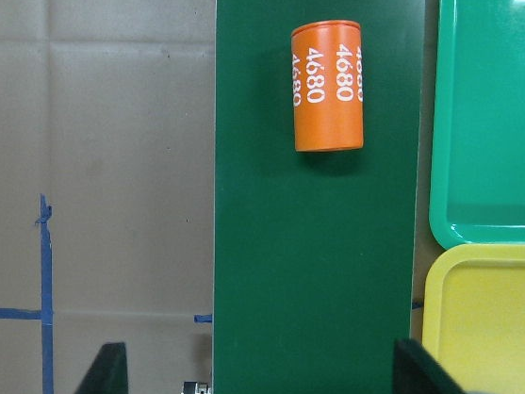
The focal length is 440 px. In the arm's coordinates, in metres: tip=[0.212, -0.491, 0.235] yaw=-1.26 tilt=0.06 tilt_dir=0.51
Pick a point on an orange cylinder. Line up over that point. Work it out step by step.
Orange cylinder: pixel (327, 47)
Spot straight below the gripper: (245, 263)
Offset right in the image ≈ 0.055 m
Offset up in the image ≈ 0.149 m
Image right, in the arm's axes = (cos(yaw), sin(yaw)) = (cos(-1.26), sin(-1.26)) = (0.306, -0.952)
Image up, in the arm's axes = (-sin(yaw), cos(yaw)) = (0.952, 0.306)
Move = offset right × image right + offset up × image up = 0.055 × (0.306, -0.952) + 0.149 × (0.952, 0.306) = (0.159, -0.007) m
Target = tip + move = (0.212, -0.491) + (0.159, -0.007) = (0.371, -0.498) m
Length of the move = √(0.159² + (-0.007)²) = 0.159 m
Lined up before the move (within 0.02 m)? 0.159 ≥ 0.02, so no
